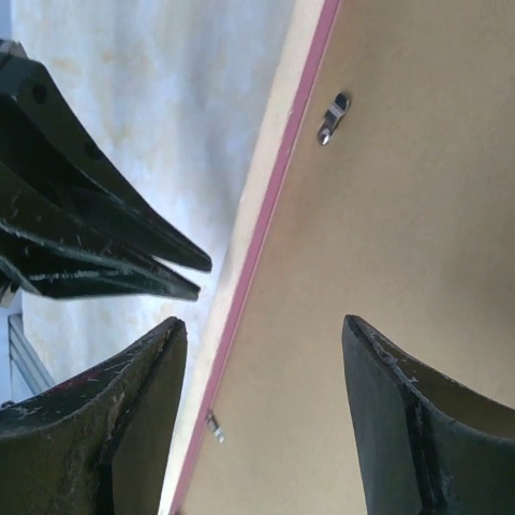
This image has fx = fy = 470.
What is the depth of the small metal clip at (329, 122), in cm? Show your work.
Actual size ≈ 2.4 cm
Opposite edges: (318, 141), (347, 93)
Apparent size = √((347 - 318)² + (141 - 93)²) = 56 px
Distance from the camera = focal length · actual size / apparent size = 470 · 2.4 / 56 = 20.1 cm
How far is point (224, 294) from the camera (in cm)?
28.2
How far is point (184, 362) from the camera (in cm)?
14.4
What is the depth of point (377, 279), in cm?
20.0
